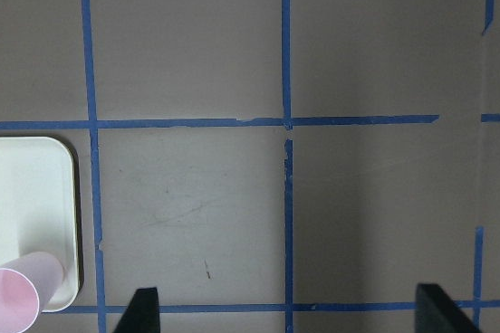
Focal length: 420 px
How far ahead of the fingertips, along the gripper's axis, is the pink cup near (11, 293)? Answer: Around 29.8 cm
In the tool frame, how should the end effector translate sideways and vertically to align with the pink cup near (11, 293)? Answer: Left by 28.9 cm, down by 14.8 cm
